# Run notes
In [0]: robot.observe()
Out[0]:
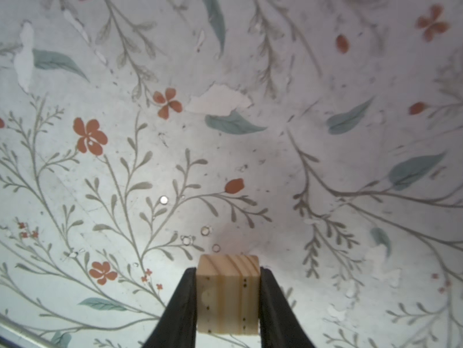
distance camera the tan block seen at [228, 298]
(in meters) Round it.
Roughly 0.09 metres
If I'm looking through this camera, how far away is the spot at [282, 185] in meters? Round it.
Roughly 0.11 metres
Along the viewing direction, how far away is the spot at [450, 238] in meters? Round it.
Roughly 0.11 metres
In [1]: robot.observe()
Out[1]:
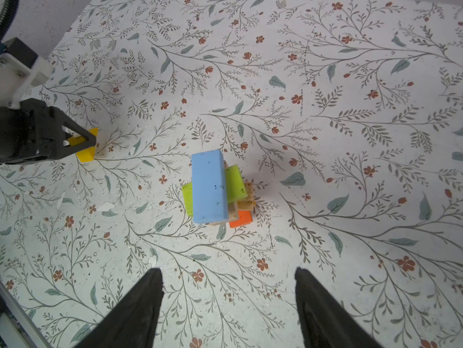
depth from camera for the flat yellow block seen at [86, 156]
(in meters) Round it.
Roughly 0.33 metres
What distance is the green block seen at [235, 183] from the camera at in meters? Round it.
Roughly 0.19 metres
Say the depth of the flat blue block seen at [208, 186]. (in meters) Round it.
Roughly 0.17 metres
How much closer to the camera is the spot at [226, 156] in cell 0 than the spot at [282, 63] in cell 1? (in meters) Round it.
0.23 metres
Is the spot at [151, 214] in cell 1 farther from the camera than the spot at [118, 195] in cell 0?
Yes
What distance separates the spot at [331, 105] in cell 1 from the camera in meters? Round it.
Roughly 0.30 metres
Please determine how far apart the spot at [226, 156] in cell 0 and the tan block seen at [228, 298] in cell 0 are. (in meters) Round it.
Roughly 0.06 metres
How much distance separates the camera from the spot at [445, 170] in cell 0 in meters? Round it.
Roughly 0.11 metres
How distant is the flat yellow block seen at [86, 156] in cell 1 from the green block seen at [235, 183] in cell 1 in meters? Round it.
Roughly 0.30 metres
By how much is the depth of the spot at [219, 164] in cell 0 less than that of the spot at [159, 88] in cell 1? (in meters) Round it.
0.27 metres
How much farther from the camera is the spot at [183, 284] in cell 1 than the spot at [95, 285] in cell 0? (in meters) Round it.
0.15 metres
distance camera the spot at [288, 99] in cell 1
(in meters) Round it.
Roughly 0.31 metres
